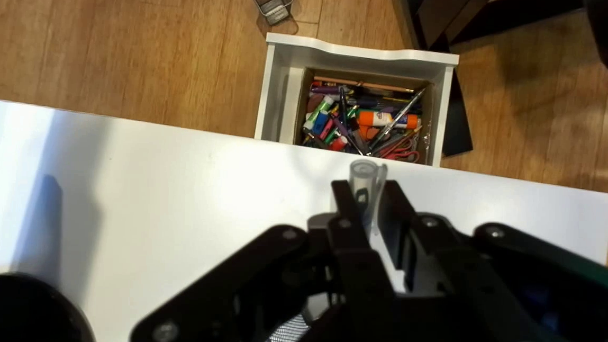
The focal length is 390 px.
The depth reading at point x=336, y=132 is 71.6 cm.
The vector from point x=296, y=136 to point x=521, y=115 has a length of 77.0 cm.
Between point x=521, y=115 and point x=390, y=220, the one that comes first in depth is point x=390, y=220.
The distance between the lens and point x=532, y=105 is 112.4 cm.
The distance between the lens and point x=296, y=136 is 69.5 cm.
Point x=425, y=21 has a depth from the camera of 96.0 cm.
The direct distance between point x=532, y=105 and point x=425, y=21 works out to 42.7 cm.
